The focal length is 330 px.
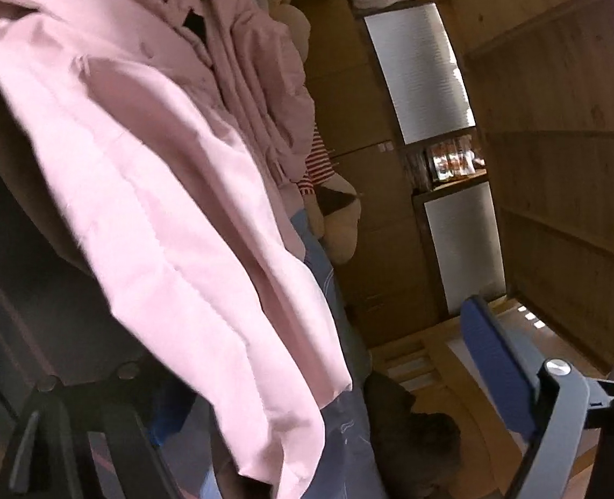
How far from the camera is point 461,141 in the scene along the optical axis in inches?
65.86

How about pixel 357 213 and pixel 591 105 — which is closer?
pixel 591 105

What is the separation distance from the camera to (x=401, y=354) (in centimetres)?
168.8

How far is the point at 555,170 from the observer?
94.9 centimetres

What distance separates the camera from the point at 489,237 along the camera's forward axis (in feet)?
5.33

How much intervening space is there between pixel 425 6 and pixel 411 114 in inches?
24.31

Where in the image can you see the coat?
(134, 131)

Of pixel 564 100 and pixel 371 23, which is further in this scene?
pixel 371 23

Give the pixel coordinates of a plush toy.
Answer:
(334,217)

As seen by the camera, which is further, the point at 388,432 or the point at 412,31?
the point at 412,31

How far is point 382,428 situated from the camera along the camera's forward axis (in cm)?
86.0

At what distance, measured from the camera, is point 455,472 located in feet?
2.17

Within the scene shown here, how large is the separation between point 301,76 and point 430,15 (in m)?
1.34

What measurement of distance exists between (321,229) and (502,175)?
937mm

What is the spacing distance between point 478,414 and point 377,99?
4.759ft

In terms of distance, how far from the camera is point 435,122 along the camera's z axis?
1.48m

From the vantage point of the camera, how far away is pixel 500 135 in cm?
123.8

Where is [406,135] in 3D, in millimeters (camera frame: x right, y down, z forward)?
(486, -558, 1507)

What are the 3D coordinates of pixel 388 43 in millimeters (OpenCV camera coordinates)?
(379, -1009, 1359)
